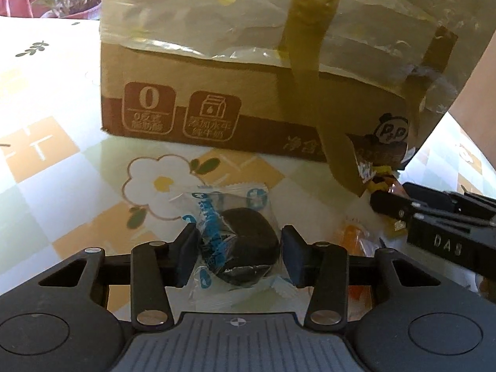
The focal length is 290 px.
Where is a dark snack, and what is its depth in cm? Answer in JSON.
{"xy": [249, 244], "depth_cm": 13.2}
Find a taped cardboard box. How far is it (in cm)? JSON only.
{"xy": [298, 27], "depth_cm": 15.4}
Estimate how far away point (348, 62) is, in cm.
17.6
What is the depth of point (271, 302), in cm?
14.6
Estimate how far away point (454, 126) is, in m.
0.441
